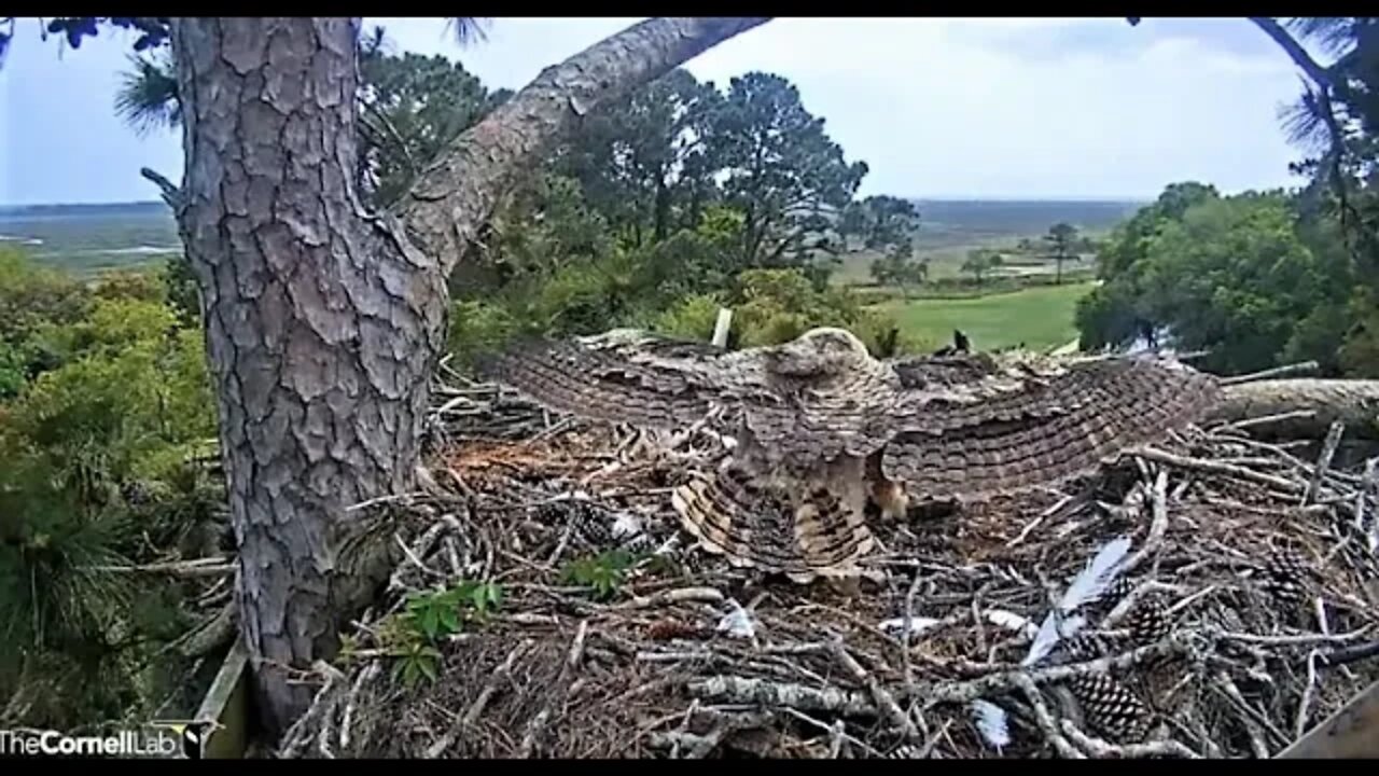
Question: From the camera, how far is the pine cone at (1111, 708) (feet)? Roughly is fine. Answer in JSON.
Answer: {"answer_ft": 7}

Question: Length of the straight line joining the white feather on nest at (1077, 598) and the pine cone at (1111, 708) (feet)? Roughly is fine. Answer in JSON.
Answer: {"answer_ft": 1}

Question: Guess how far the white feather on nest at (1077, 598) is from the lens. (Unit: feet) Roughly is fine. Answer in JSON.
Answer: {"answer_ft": 8}

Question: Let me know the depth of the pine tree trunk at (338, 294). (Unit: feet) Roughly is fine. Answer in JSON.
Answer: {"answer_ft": 8}

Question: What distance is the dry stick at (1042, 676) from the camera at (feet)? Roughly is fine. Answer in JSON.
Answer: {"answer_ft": 7}

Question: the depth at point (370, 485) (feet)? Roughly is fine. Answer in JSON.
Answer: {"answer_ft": 8}

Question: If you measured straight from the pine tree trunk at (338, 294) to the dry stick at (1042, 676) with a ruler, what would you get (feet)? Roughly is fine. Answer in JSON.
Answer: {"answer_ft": 4}

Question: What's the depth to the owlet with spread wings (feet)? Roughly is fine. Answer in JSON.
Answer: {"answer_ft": 9}

